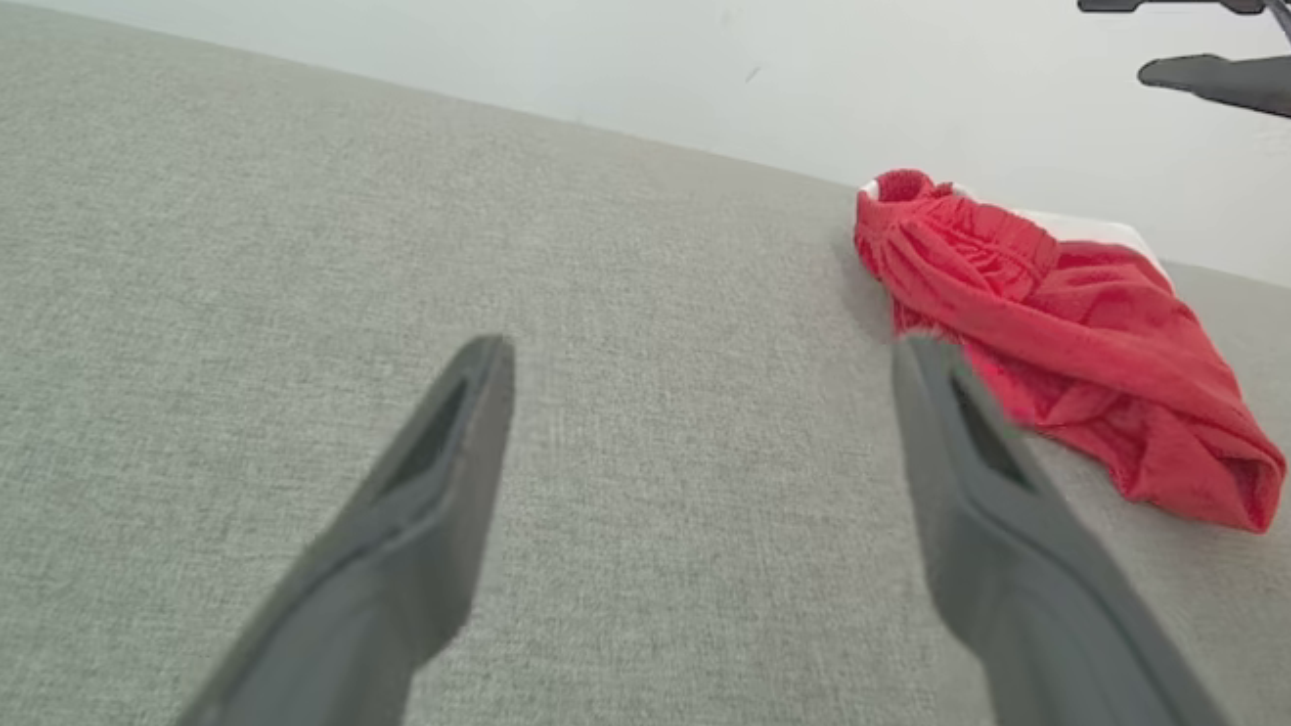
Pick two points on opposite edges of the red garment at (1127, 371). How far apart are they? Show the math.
Actual size: about 17.6 cm
Edge pixels: (863, 194), (1282, 475)
Size in the image = sqrt((1282 - 863)^2 + (475 - 194)^2) = 505 px
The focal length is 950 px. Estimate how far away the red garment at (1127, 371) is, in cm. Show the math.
Depth = focal length * actual size / size in the image = 950 * 17.6 / 505 = 33.1 cm
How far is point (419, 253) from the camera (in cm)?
31.3
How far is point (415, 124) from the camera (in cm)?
41.4
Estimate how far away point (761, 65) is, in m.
0.711
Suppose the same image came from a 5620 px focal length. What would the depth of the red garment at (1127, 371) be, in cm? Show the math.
Depth = focal length * actual size / size in the image = 5620 * 17.6 / 505 = 195.9 cm
